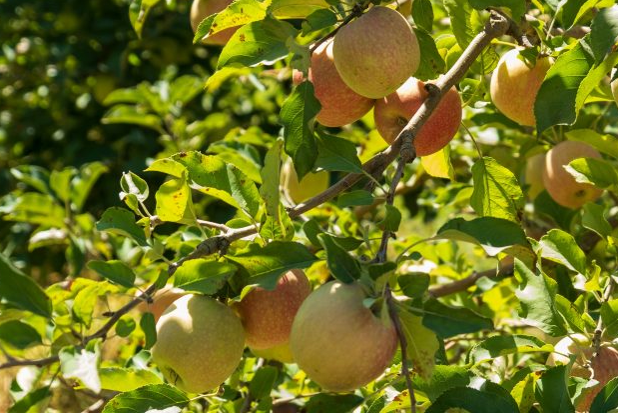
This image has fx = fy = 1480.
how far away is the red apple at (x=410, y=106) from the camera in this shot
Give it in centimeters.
It's roughly 123.2cm from the lens.
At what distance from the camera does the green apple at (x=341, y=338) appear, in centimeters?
103.1cm or so.
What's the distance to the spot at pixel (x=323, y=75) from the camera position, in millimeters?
I'd say 1197mm.
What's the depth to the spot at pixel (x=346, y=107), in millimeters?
It's roughly 1212mm from the lens.
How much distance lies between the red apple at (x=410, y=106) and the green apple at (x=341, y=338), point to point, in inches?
About 10.3in apart.
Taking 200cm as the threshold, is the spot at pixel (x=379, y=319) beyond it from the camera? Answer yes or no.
no
